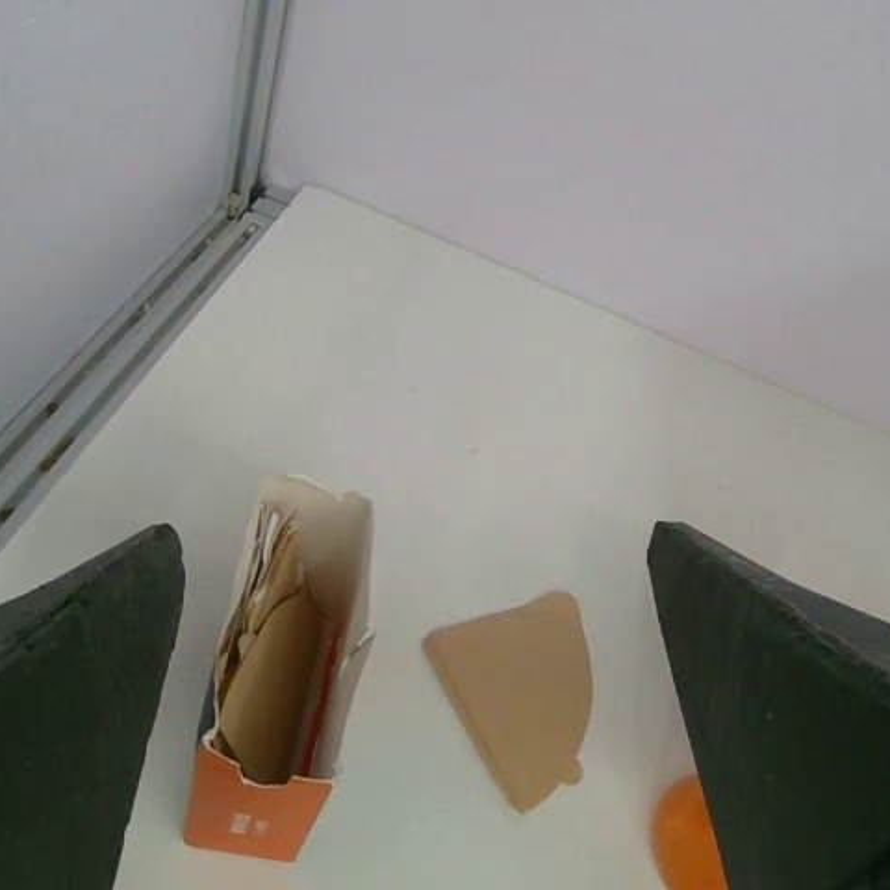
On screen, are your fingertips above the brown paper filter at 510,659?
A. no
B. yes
B. yes
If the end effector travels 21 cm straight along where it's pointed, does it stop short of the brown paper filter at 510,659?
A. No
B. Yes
A. No
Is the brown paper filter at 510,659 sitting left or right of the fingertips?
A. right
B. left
A. right
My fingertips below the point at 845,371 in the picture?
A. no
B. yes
B. yes
